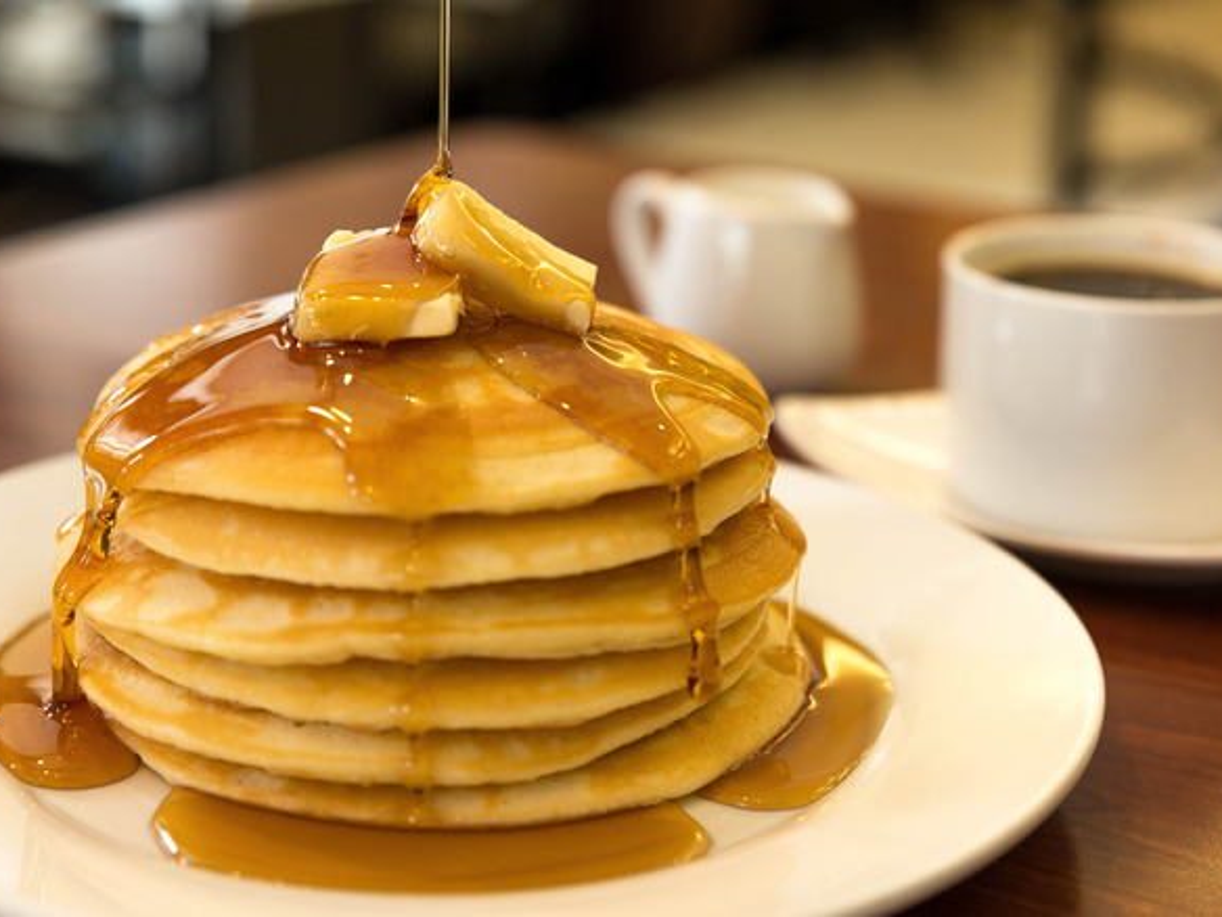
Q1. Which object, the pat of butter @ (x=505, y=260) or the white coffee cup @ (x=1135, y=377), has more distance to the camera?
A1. The white coffee cup is further.

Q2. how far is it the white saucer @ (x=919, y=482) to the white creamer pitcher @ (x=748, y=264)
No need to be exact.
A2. Just about 113 millimetres.

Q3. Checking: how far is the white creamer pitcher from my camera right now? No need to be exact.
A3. 711 millimetres from the camera.

